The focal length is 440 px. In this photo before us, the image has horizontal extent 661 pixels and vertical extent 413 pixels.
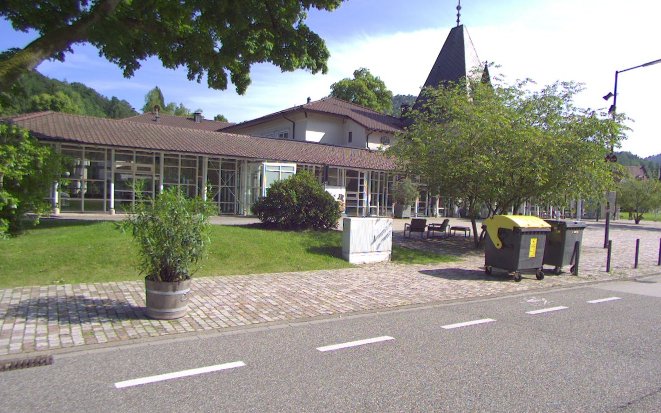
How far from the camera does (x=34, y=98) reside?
204ft

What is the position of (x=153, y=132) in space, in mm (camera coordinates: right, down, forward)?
(-9791, -3925, 23829)

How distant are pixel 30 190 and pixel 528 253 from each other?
12.0 metres

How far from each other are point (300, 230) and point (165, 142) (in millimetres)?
12637

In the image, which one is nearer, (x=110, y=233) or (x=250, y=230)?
(x=110, y=233)

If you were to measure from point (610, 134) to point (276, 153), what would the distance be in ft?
55.8

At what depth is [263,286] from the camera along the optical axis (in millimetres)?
7673

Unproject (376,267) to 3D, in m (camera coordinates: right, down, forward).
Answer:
(1.08, 1.38, 10.27)

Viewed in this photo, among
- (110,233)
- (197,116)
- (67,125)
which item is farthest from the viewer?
(197,116)

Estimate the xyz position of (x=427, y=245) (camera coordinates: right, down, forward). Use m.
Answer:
(3.29, 1.28, 14.80)

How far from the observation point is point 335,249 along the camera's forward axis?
37.8 ft

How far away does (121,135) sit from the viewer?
21.6 m

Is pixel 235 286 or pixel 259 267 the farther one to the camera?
pixel 259 267

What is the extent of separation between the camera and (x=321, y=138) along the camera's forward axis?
37.8m

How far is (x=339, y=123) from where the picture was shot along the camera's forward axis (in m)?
38.9

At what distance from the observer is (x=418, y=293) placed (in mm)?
7939

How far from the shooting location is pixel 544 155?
47.7ft

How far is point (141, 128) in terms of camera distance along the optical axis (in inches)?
948

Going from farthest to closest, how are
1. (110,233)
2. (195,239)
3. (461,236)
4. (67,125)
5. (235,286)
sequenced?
(67,125), (461,236), (110,233), (235,286), (195,239)

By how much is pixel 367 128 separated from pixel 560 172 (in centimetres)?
2326

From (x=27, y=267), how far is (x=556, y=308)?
9140mm

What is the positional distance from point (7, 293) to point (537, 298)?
8.67 meters

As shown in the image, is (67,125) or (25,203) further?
(67,125)
